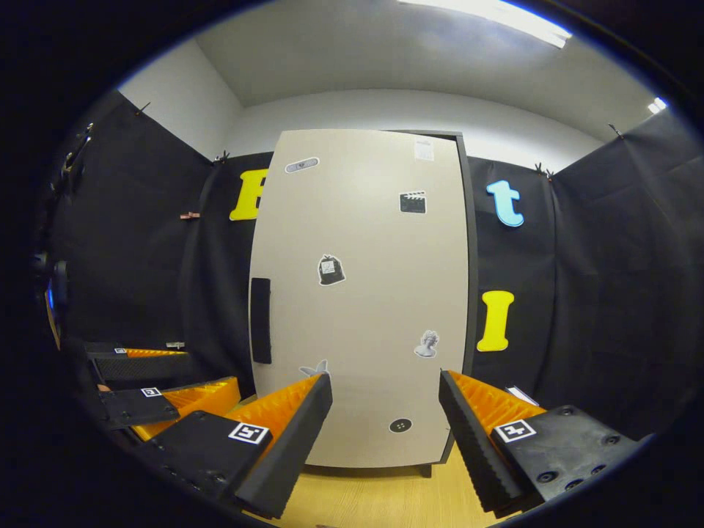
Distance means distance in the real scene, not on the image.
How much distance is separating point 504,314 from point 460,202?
534 mm

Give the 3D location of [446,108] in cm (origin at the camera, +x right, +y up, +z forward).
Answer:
(49.2, 101.2, 97.5)

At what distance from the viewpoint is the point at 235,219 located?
3.040ft

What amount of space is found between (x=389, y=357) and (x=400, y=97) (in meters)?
1.499

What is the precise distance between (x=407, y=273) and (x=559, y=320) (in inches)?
27.06

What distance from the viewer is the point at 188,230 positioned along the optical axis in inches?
34.90

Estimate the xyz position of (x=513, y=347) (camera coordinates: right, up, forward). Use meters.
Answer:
(0.529, -0.317, 0.598)

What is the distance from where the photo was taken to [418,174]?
34.7 centimetres

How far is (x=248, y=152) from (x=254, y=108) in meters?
0.620

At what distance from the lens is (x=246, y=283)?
83.4 centimetres

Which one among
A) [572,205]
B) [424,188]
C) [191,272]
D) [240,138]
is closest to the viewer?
[424,188]

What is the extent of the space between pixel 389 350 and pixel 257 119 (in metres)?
1.703

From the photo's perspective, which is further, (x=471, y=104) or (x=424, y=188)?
(x=471, y=104)

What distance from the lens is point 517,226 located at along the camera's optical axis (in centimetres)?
67.8

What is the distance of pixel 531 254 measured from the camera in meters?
0.648

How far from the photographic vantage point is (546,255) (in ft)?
2.063

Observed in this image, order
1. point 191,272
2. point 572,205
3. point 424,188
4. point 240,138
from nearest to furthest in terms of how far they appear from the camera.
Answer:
1. point 424,188
2. point 572,205
3. point 191,272
4. point 240,138

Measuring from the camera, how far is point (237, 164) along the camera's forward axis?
3.407 ft

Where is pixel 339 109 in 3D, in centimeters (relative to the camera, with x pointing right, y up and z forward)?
(-11.1, 102.0, 109.2)

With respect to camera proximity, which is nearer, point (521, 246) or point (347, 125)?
point (521, 246)

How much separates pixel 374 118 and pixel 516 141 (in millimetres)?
783

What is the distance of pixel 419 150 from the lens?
354 millimetres
